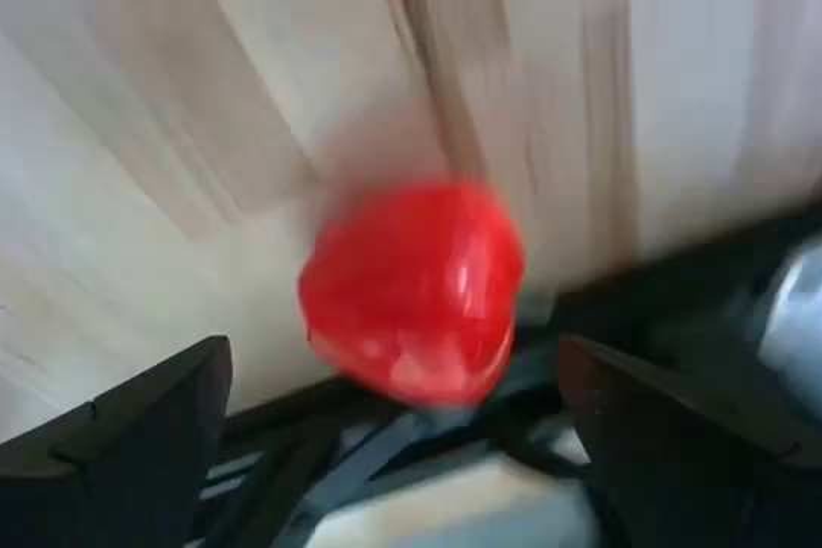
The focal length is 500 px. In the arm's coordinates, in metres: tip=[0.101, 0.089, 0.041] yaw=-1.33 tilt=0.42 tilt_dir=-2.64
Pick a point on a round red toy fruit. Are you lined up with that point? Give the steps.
Round red toy fruit: at (413, 271)
Spot straight below the gripper: (391, 275)
Offset right in the picture ≈ 0.005 m
Offset up in the picture ≈ 0.001 m
Picture right, in the arm's axes = (cos(yaw), sin(yaw)) = (cos(-1.33), sin(-1.33)) = (0.238, -0.971)
Picture up, in the arm's axes = (-sin(yaw), cos(yaw)) = (0.971, 0.238)
Move = offset right * picture right + offset up * picture up = 0.005 * (0.238, -0.971) + 0.001 * (0.971, 0.238) = (0.002, -0.005) m
Goal = tip + move = (0.101, 0.089) + (0.002, -0.005) = (0.103, 0.084) m
Distance to move = sqrt(0.002^2 + (-0.005)^2) = 0.005 m
Lined up (within 0.02 m)? 0.005 < 0.02, so yes
